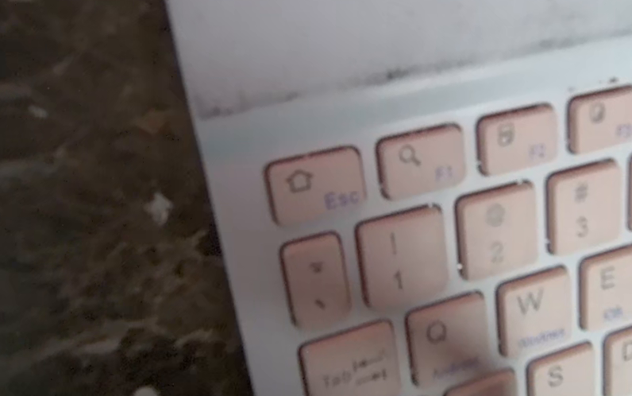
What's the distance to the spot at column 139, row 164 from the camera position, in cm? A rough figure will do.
8 cm.
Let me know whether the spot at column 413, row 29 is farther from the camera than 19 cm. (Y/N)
N.
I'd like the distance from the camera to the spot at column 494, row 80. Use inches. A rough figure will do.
3 in.
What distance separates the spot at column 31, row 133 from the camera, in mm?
81 mm.
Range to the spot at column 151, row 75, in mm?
80 mm.
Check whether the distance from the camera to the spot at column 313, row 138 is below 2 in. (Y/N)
N.
